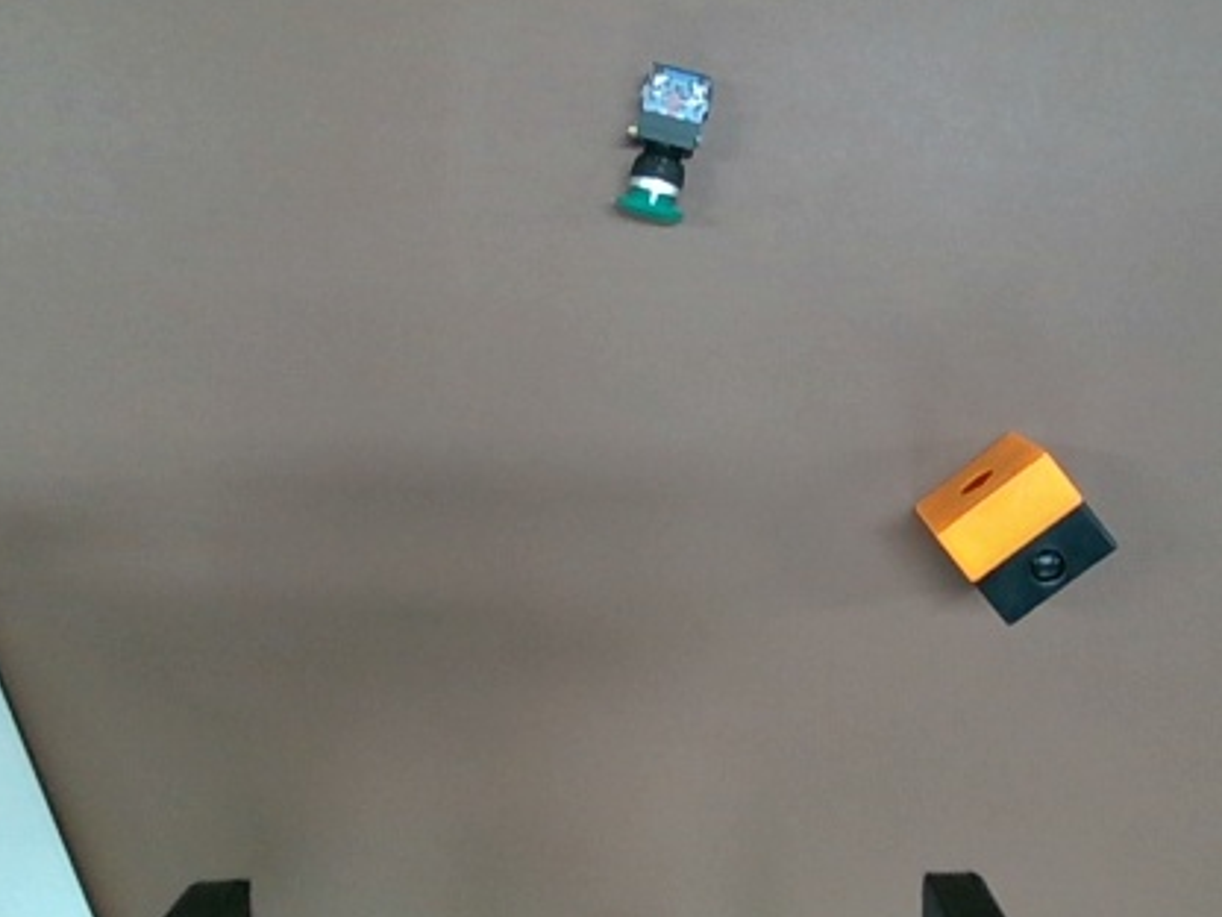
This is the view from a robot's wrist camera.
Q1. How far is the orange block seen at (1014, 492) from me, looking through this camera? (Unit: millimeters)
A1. 586mm from the camera.

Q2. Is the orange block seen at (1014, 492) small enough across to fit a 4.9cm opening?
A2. nope

